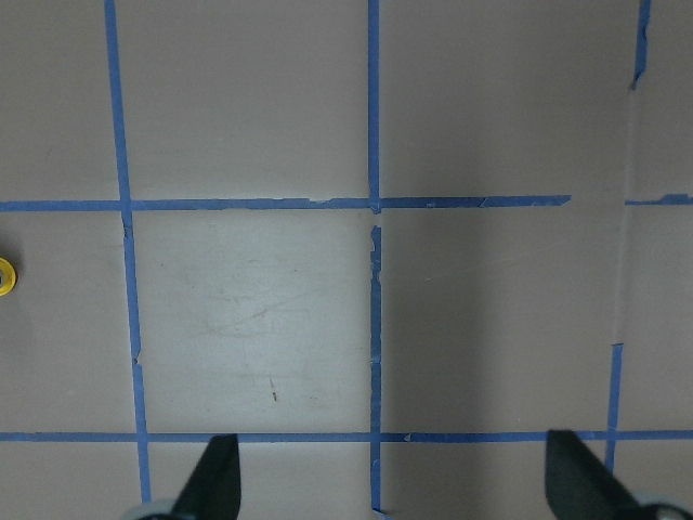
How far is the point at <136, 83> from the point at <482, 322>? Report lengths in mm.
Roughly 402 mm in a straight line.
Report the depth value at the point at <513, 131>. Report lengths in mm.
About 473 mm.
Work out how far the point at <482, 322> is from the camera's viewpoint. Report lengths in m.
0.499 m.
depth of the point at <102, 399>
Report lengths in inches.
20.3 in from the camera.
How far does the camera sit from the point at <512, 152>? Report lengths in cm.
47.6 cm or so.
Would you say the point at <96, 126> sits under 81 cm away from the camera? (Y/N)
Y
